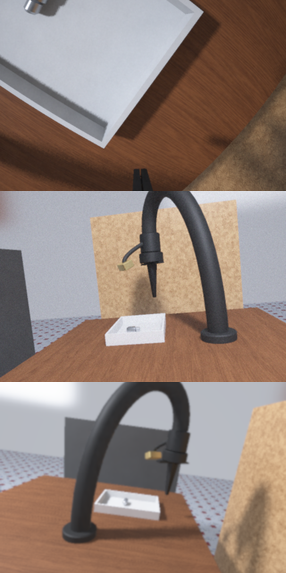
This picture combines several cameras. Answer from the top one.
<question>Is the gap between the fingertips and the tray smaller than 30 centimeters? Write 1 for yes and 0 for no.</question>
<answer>1</answer>
